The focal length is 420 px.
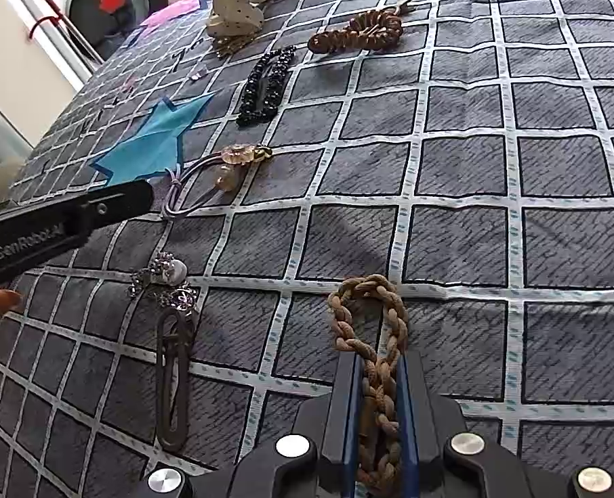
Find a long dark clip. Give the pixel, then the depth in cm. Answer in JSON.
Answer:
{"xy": [173, 388], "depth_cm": 16.0}

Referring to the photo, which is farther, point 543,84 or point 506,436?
point 543,84

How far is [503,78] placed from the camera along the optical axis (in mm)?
181

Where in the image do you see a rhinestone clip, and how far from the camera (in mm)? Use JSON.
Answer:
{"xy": [169, 281], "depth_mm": 188}

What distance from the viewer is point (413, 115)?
0.627 feet

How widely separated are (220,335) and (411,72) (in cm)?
16.5

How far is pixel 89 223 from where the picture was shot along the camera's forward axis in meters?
0.141

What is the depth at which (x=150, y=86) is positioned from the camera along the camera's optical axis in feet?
1.214

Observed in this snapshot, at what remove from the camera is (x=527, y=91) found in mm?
170

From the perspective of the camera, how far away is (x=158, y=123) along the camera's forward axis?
0.301m

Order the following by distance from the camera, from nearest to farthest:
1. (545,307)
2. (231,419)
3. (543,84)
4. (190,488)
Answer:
(190,488) → (545,307) → (231,419) → (543,84)

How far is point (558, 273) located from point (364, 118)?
125 mm

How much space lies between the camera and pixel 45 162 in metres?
0.405

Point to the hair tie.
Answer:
[197,185]

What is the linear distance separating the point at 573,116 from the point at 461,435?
0.153 metres

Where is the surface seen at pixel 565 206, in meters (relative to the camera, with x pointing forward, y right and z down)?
(0.132, 0.095, -0.017)

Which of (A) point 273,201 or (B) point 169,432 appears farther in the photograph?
(A) point 273,201

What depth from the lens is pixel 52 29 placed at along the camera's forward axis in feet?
4.084

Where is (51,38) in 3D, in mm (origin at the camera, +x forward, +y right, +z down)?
(1257, -1037, -813)

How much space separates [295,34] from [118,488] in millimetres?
320
